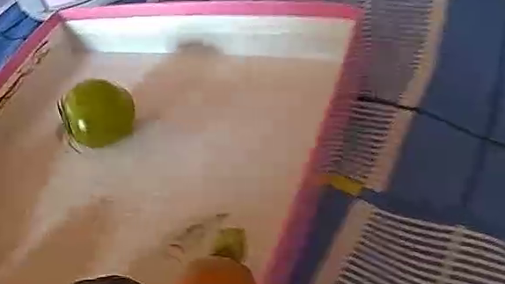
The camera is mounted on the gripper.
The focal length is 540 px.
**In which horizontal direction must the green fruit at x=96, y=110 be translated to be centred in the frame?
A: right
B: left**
A

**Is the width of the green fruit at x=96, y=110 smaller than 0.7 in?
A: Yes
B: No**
B

